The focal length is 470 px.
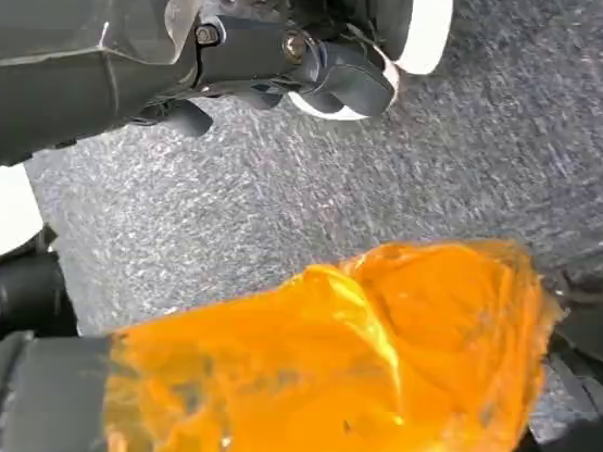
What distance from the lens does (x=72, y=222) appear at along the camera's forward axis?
1199mm

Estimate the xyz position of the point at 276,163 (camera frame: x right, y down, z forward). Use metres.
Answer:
(-0.043, -0.105, 0.785)

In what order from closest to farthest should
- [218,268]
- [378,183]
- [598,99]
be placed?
[598,99] < [378,183] < [218,268]

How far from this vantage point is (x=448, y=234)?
63.7 cm

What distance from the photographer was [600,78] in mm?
510

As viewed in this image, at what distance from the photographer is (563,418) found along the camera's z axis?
592mm

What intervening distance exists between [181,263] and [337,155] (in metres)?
0.437

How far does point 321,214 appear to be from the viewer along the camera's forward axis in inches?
29.62

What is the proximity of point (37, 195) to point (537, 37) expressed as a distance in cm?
127.5

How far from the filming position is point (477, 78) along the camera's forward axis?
22.87 inches

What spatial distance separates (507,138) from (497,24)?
5.27 inches

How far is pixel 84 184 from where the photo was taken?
3.716 feet

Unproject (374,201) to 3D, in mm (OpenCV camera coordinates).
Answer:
(105, -36, 694)

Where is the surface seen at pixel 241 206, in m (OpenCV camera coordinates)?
(-0.111, -0.035, 0.848)

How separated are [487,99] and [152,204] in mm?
695

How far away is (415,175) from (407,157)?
28 millimetres

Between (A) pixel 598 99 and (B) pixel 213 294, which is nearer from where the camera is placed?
(A) pixel 598 99

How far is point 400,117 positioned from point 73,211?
92.0 centimetres

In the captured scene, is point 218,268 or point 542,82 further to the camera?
point 218,268

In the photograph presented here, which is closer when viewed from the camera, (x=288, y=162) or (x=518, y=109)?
(x=518, y=109)

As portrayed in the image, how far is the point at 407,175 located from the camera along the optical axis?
65.7 cm

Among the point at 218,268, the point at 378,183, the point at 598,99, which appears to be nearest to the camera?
the point at 598,99

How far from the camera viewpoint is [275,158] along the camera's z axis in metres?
0.786
